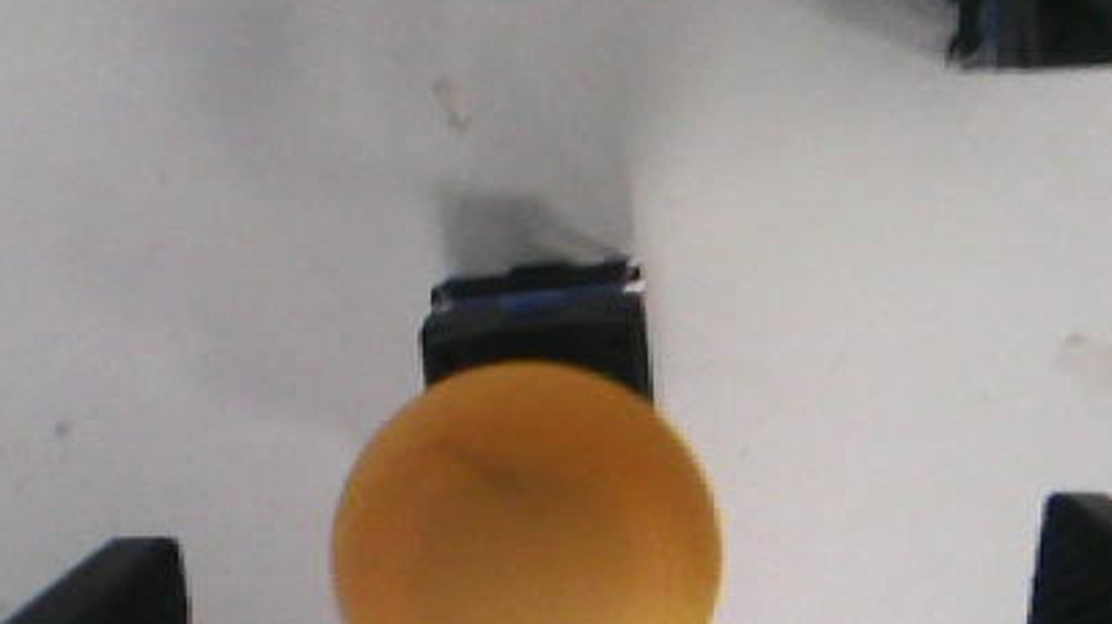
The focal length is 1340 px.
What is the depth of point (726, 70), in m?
0.20
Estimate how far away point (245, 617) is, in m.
0.21
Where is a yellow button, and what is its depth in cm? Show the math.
Pixel: (528, 537)
Endpoints: (333, 553), (717, 553)
Size in pixels = 717 - 333 = 384 px
Actual size ~ 3.8 cm
Depth = focal length * actual size / size in pixels = 1340 * 3.8 / 384 = 13.3 cm
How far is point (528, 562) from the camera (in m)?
0.13
